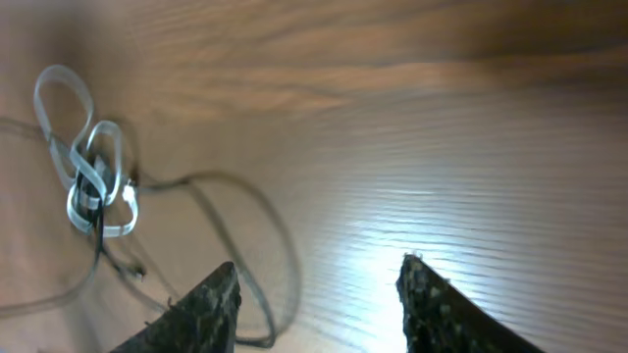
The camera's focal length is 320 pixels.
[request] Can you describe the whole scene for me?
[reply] A brown wood-grain surface fills most of the view, with light reflecting off part of it. On the left, a pale looped cord and a dark cord are tangled together. Two dark, ridged gripper fingertips show at the bottom edge, and the picture is rather blurry.
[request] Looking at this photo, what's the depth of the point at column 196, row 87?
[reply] about 268 millimetres
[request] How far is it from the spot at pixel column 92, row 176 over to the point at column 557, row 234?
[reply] about 442 millimetres
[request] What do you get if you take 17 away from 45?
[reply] 28
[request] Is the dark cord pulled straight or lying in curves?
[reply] Lying in curves
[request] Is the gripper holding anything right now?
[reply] No, the gripper's two fingers are apart with nothing between them.
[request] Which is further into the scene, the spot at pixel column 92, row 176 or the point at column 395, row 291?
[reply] the spot at pixel column 92, row 176
